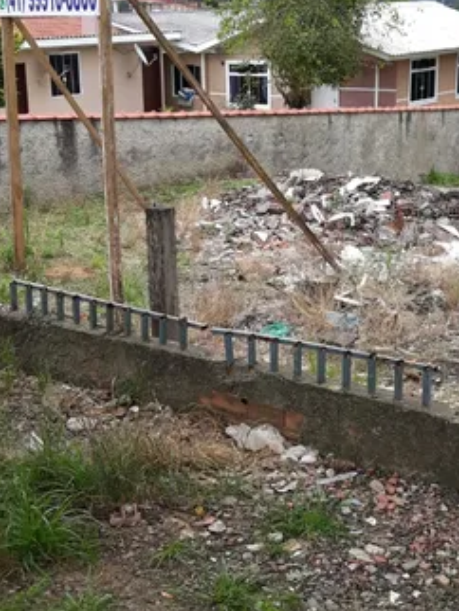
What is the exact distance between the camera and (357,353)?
4.05 m

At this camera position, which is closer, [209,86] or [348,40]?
[348,40]

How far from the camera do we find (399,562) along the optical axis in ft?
11.3

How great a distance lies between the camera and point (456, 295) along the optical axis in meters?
6.89

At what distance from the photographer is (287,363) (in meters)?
4.64

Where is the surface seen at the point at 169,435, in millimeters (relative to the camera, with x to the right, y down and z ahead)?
(-256, 554, 4256)

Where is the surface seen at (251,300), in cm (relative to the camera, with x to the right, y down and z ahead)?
(15, -4, 704)

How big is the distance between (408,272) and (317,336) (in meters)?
1.82

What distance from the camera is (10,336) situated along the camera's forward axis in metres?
5.35

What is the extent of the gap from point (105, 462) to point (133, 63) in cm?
2610

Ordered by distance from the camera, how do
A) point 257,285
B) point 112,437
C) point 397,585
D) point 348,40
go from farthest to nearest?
point 348,40 > point 257,285 > point 112,437 > point 397,585

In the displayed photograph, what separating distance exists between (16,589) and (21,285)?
2.28m

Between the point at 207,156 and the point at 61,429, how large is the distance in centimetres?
958

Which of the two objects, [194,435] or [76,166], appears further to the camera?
[76,166]

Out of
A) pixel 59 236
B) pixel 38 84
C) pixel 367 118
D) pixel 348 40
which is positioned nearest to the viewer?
pixel 59 236

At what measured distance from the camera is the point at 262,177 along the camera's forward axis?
700cm

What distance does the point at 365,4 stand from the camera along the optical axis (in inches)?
936

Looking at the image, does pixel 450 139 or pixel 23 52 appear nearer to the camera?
pixel 450 139

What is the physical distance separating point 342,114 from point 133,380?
1086 centimetres

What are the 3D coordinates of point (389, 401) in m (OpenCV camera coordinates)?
(0.65, 0.39, 4.03)

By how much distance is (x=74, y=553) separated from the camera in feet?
11.3

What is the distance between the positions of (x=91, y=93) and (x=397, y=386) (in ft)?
83.4

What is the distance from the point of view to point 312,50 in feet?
74.6
